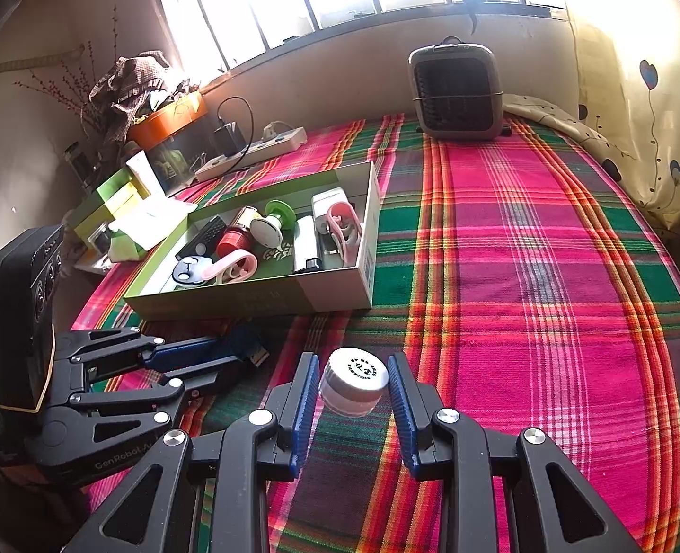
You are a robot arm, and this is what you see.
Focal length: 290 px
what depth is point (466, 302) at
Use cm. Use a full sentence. The camera sees point (466, 302) at a depth of 16.1 cm.
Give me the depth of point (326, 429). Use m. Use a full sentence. From the lens, point (326, 429) is about 0.134 m away.
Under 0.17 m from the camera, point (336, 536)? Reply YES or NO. YES
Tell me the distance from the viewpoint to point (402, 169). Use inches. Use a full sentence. The range from the camera to point (402, 169) is 12.2 in.
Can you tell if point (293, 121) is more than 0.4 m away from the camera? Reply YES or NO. YES
